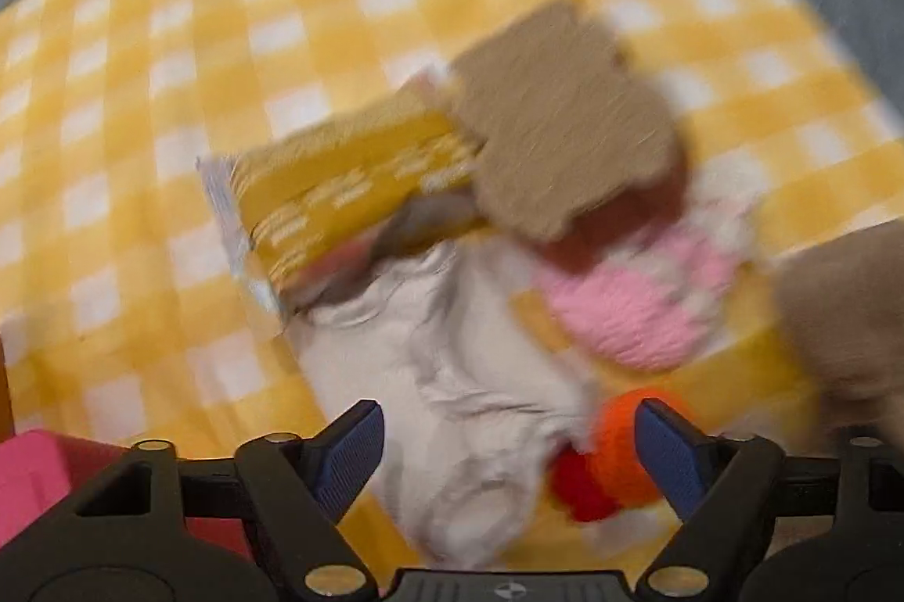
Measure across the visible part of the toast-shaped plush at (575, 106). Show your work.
True size ≈ 6.6 cm
Endpoints: (474, 167), (636, 71)
Apparent size = sqrt((636 - 474)^2 + (167 - 71)^2) = 188 px
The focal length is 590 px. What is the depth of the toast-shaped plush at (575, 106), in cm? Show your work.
Depth = focal length * true size / apparent size = 590 * 6.6 / 188 = 20.7 cm
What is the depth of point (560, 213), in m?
0.18
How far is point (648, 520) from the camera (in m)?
0.20
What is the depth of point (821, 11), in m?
0.88
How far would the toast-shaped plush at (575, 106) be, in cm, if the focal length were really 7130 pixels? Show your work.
Depth = focal length * true size / apparent size = 7130 * 6.6 / 188 = 250.3 cm
